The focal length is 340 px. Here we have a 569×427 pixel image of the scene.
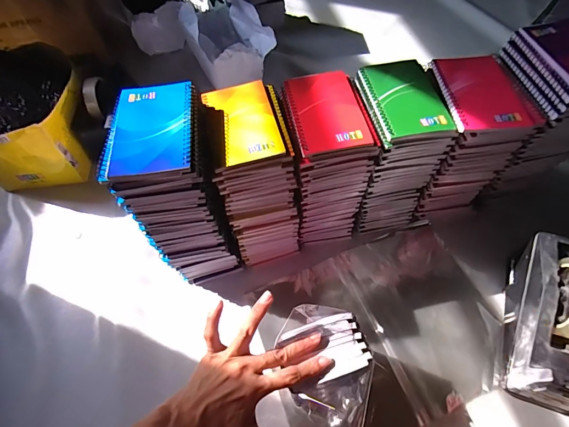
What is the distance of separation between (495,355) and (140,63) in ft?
3.00

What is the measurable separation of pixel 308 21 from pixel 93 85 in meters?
0.56

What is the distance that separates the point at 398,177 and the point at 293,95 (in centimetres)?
17.6

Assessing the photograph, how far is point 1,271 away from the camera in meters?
0.55

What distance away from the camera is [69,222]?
2.000 feet

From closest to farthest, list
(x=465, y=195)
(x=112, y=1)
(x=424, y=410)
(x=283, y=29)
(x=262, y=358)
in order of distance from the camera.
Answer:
(x=262, y=358)
(x=424, y=410)
(x=465, y=195)
(x=112, y=1)
(x=283, y=29)

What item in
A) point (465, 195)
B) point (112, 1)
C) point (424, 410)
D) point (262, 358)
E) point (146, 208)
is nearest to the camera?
point (262, 358)

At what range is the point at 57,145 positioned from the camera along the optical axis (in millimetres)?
577

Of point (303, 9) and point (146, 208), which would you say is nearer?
point (146, 208)

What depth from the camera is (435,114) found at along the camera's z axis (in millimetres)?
398

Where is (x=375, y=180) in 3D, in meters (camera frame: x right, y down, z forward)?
(0.121, -0.044, 0.448)

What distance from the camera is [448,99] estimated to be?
0.41 metres

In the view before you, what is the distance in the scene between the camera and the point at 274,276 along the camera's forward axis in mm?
553

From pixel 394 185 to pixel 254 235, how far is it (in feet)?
0.69

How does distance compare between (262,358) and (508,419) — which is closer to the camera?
(262,358)

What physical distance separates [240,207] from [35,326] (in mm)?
384

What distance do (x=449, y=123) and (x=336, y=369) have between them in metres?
0.30

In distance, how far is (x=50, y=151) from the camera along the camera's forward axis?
0.57 metres

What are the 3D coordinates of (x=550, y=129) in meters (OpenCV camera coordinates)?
(0.326, -0.102, 0.410)

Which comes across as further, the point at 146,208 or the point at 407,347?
the point at 407,347

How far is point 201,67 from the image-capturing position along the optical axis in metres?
0.77

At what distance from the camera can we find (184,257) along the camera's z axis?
1.584 ft

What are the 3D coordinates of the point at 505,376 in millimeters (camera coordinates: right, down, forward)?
(287, 212, 430)
